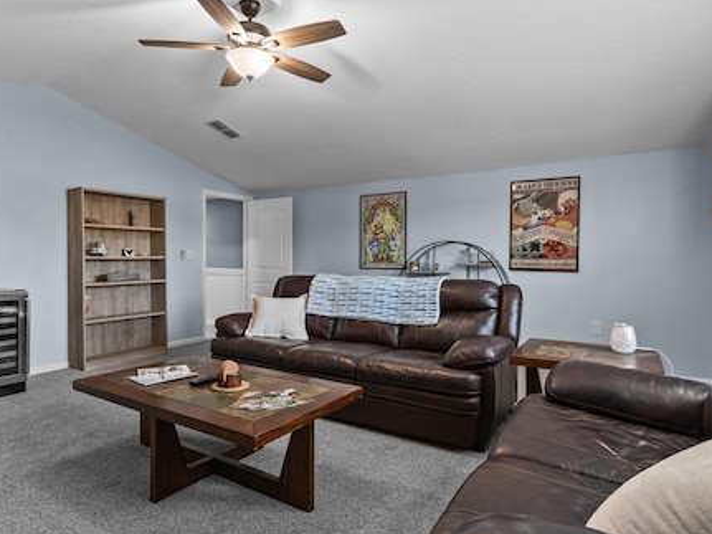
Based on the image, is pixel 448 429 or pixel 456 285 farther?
pixel 456 285

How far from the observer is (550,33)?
10.0 ft

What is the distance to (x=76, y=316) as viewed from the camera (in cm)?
459

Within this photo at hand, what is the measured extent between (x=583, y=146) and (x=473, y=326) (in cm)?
219

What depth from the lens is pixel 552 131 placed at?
4262 mm

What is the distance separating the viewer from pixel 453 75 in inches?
143

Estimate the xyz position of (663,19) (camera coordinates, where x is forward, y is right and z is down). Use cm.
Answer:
(284, 177, -143)

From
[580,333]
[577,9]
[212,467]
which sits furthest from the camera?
[580,333]

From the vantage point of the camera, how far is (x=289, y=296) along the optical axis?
436 centimetres

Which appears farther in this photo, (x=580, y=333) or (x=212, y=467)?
(x=580, y=333)

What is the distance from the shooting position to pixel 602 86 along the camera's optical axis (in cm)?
358

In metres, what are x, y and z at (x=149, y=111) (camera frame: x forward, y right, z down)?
(4.76, -2.13, -1.59)

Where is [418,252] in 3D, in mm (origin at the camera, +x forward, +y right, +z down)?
(5543, 717, -169)

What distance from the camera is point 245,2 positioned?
2735 millimetres

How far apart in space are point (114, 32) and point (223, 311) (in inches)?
159

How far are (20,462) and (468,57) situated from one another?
374 centimetres

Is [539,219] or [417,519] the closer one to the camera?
[417,519]

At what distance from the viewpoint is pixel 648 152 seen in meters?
4.45

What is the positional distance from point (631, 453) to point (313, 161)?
4.49 metres

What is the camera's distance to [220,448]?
2700mm

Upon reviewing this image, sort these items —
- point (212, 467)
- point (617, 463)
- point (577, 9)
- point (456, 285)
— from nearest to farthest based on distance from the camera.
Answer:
point (617, 463), point (212, 467), point (577, 9), point (456, 285)

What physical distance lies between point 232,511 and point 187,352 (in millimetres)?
3788

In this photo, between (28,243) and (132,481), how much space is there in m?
3.19
